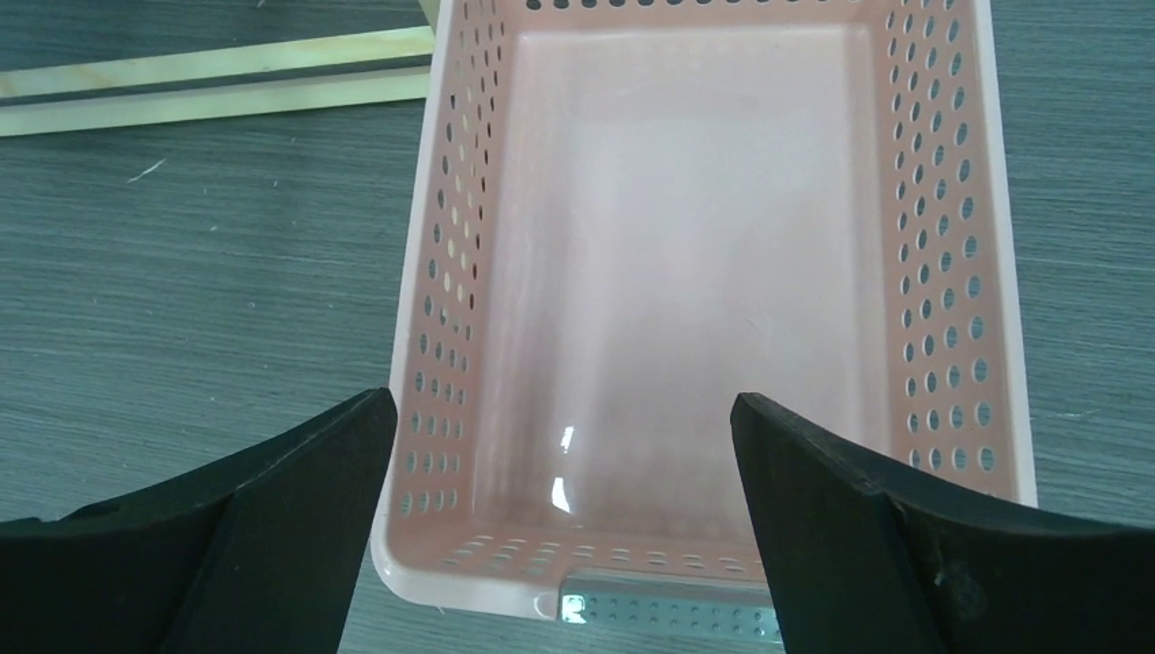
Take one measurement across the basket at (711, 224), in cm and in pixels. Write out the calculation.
Real size ~ 21.0 cm
Edges: (398, 312), (1018, 312)
Apparent size = 1018 - 398 = 620 px
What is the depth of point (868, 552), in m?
0.083
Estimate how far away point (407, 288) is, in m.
0.217
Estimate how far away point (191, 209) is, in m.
0.332
